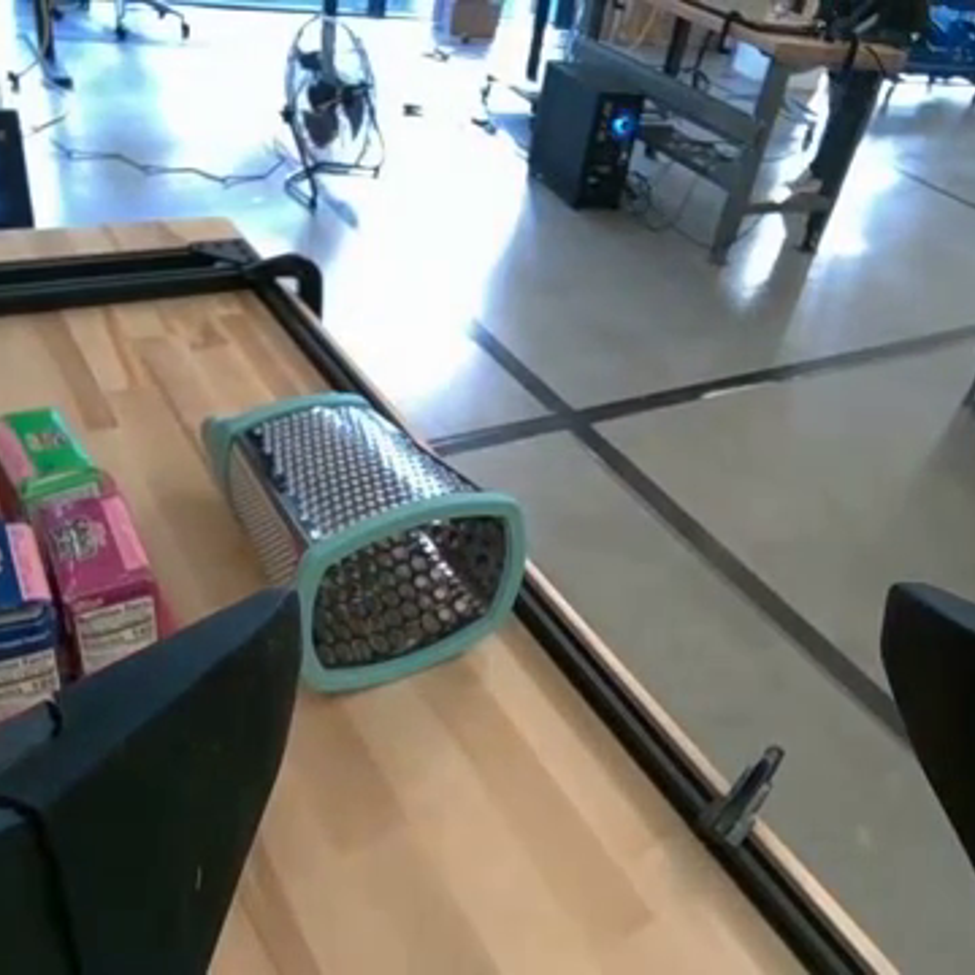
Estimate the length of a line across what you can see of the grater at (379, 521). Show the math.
Actual size ≈ 20.7 cm
Edge pixels: (324, 395), (441, 660)
Size in pixels = √((441 - 324)² + (660 - 395)²) = 290 px
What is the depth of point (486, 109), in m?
4.467
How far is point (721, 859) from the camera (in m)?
0.491
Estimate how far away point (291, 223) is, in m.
3.053
